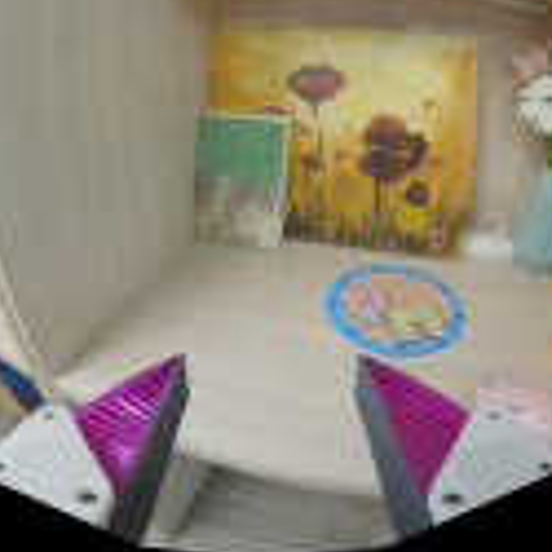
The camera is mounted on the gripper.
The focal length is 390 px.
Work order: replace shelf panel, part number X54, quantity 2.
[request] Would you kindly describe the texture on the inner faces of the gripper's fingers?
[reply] They have a row of ridges running across them.
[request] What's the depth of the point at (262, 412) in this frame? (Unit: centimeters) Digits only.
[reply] 41.5
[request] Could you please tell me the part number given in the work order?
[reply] X54
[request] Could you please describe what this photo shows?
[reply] A two-fingered gripper is held over a pale wooden surface with a round cartoon mat, a green and grey book-like item, a painting of flowers and a vase at the right edge.
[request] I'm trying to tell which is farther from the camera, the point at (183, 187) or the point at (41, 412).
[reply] point at (183, 187)
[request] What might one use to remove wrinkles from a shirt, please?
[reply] An iron or a steamer
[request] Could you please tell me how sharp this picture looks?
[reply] Rather blurry and low-resolution
